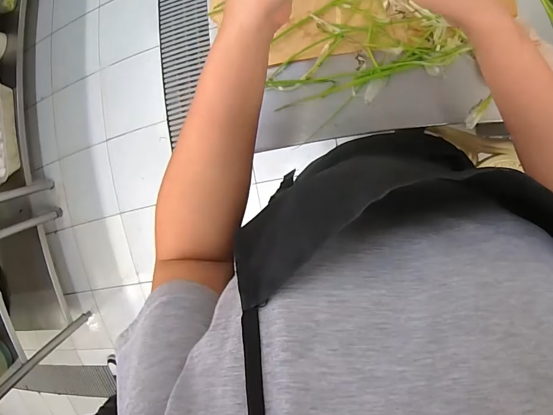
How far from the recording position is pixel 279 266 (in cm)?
19.8

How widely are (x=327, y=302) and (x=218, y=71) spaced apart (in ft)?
0.57

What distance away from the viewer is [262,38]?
0.24 metres

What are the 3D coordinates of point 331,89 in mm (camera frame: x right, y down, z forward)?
(54, -128, 379)

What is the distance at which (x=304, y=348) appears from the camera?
0.16 m

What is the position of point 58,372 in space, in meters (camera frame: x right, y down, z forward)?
(-1.427, 0.932, 1.817)

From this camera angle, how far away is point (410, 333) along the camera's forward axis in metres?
0.16

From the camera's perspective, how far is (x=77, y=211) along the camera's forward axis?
4.835 feet

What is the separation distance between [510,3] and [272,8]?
30.6cm

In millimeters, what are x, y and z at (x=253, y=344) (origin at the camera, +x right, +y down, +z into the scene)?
(-13, 65, 168)

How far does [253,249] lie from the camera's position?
0.739 ft

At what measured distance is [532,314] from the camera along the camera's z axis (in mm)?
138

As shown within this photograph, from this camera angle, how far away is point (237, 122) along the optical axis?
0.874 feet

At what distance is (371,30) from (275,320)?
32.1 cm

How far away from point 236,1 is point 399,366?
0.800ft

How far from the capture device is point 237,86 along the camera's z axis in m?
0.25
